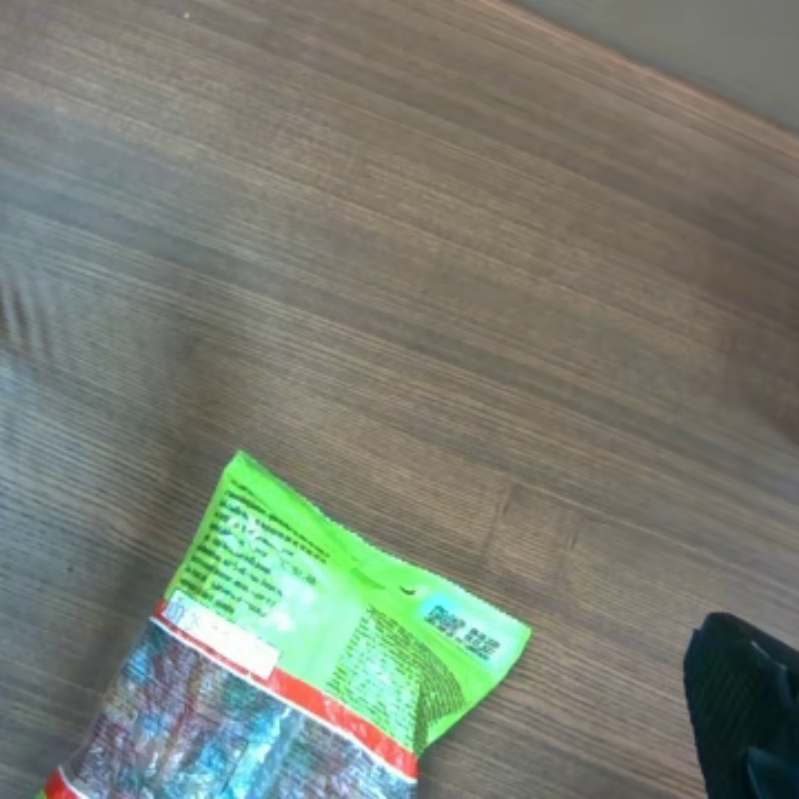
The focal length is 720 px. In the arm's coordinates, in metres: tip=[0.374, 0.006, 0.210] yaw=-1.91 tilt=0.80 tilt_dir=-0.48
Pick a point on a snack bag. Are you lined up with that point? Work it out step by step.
Snack bag: at (318, 653)
Spot straight below the gripper: (255, 652)
Offset right in the image ≈ 0.023 m
Offset up in the image ≈ 0.000 m
Image right, in the arm's axes = (cos(yaw), sin(yaw)) = (cos(-1.91), sin(-1.91)) = (-0.333, -0.943)
Image up, in the arm's axes = (-sin(yaw), cos(yaw)) = (0.943, -0.333)
Move = offset right · image right + offset up · image up = 0.023 · (-0.333, -0.943) + 0.000 · (0.943, -0.333) = (-0.008, -0.022) m
New position = tip + move = (0.374, 0.006) + (-0.008, -0.022) = (0.366, -0.016) m
Length of the move = √((-0.008)² + (-0.022)²) = 0.023 m
Lined up (within 0.02 m)? 0.023 ≥ 0.02, so no
